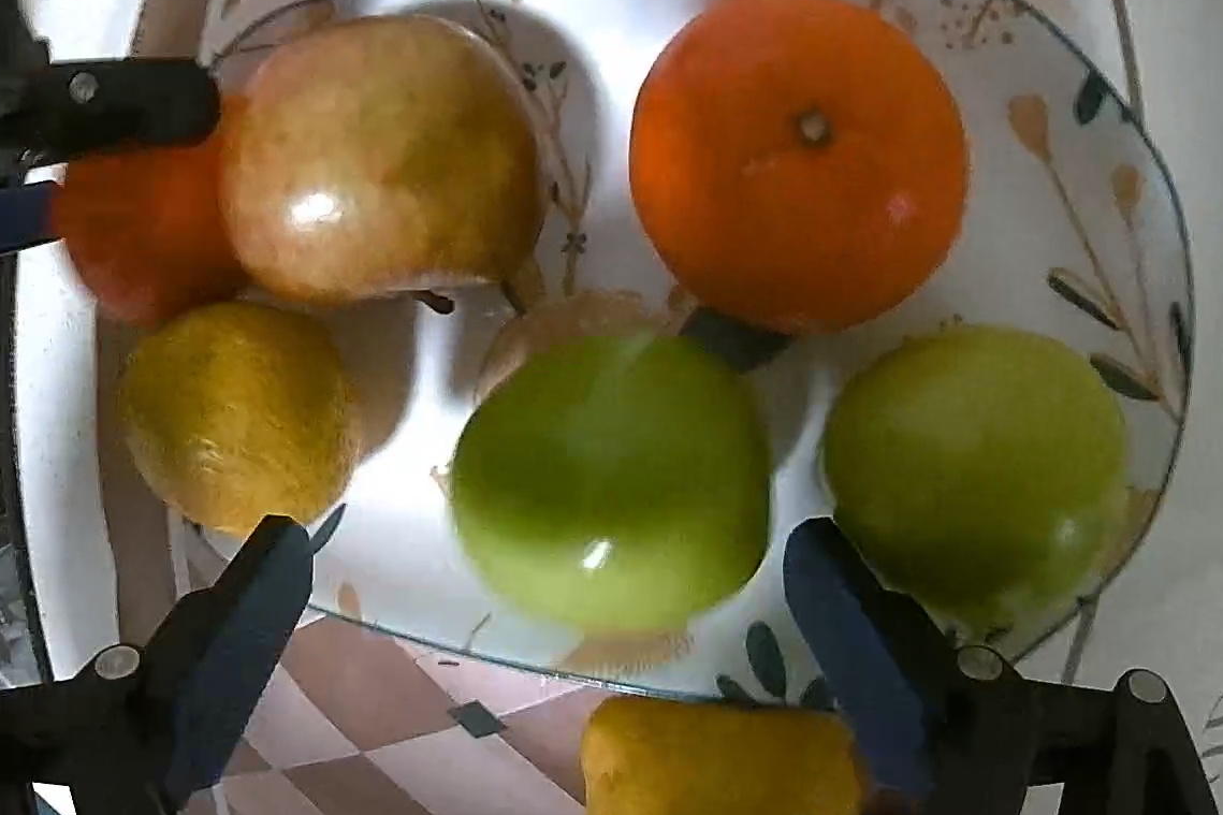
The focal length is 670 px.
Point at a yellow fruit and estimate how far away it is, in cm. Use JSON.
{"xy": [719, 814], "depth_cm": 10.0}
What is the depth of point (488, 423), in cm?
11.2
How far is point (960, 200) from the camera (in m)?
0.094
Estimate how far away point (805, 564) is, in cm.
10.1
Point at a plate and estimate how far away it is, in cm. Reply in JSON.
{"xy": [1072, 247], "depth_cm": 11.1}
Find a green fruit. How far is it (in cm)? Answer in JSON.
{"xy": [612, 475], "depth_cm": 9.8}
